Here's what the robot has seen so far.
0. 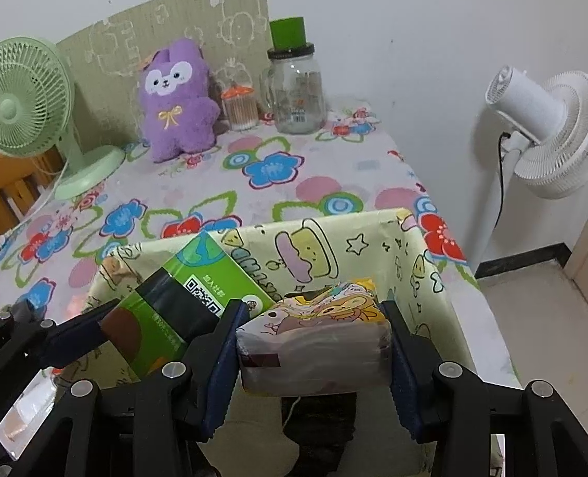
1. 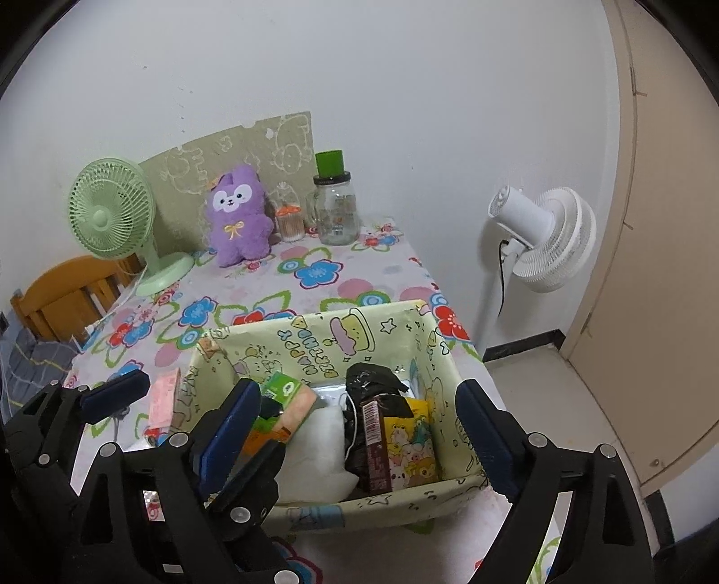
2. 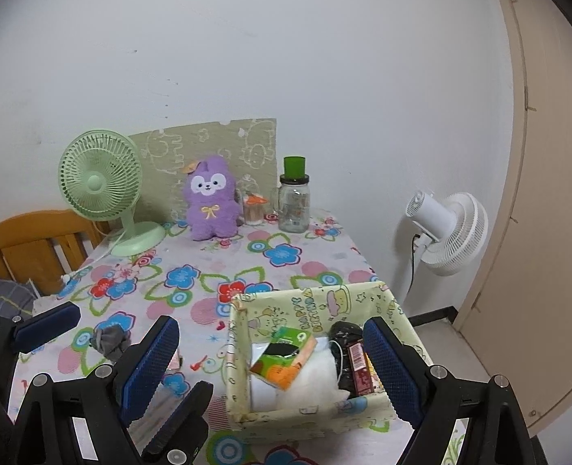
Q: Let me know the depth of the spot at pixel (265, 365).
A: 25.3 centimeters
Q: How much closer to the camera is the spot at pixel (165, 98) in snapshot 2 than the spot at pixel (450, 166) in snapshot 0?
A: 15.7 centimeters
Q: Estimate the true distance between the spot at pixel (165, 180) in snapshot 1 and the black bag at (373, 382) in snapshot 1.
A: 69.2 centimeters
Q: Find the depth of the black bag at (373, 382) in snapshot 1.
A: 22.1 centimeters
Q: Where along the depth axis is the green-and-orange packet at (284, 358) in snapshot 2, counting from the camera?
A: 25.1 centimeters
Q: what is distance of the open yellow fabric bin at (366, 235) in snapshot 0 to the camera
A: 18.6 centimeters
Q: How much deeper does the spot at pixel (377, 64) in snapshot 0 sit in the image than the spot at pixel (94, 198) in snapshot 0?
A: 8.5 centimeters
